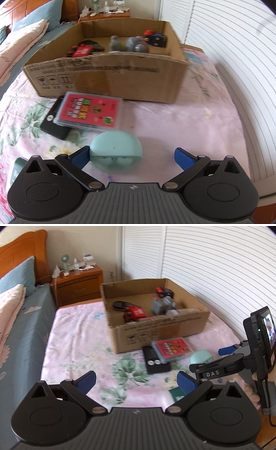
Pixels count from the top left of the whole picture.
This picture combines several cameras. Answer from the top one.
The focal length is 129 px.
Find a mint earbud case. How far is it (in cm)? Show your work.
Pixel: (115, 151)
Opposite edges: (89, 153), (142, 149)
Apparent size = sqrt((142 - 89)^2 + (153 - 149)^2) = 53 px
Physical size ≈ 5.4 cm
Depth = focal length * physical size / apparent size = 129 * 5.4 / 53 = 13.1 cm
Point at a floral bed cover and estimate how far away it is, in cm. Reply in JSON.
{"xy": [172, 123], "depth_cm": 17.3}
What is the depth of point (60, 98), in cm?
18.5
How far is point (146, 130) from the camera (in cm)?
16.8
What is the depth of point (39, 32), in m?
0.610
